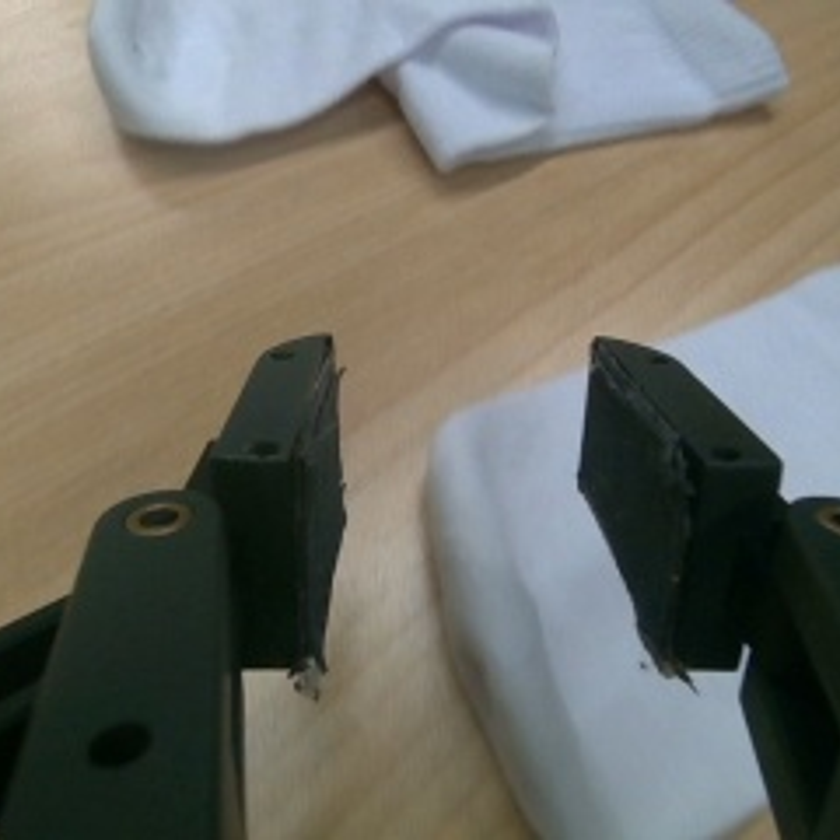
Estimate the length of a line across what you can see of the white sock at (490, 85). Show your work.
True span ≈ 17.8 cm
Edges: (103, 85), (782, 85)
Span in the image = 782 - 103 = 679 px
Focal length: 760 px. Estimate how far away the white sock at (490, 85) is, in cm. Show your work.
Distance from the camera = focal length × true span / span in the image = 760 × 17.8 / 679 = 19.9 cm
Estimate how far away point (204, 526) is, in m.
0.074
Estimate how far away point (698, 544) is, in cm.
8.0
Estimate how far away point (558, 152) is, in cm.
20.1
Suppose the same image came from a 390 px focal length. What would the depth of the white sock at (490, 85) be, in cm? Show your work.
Distance from the camera = focal length × true span / span in the image = 390 × 17.8 / 679 = 10.2 cm
